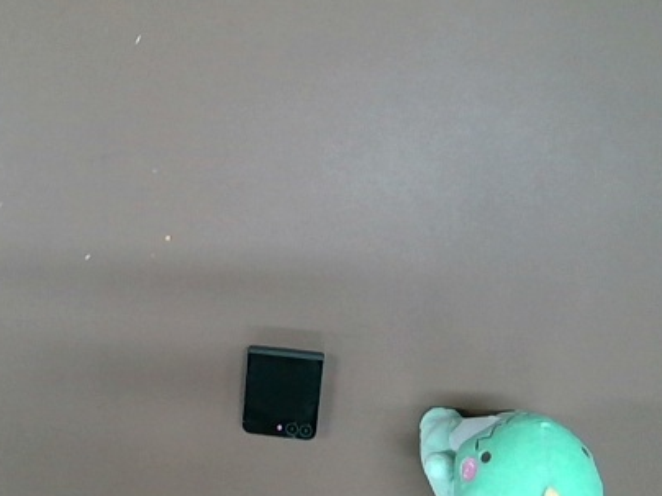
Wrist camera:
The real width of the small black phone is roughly seven centimetres.
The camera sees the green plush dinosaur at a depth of forty-two centimetres.
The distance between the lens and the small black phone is fifty-nine centimetres.
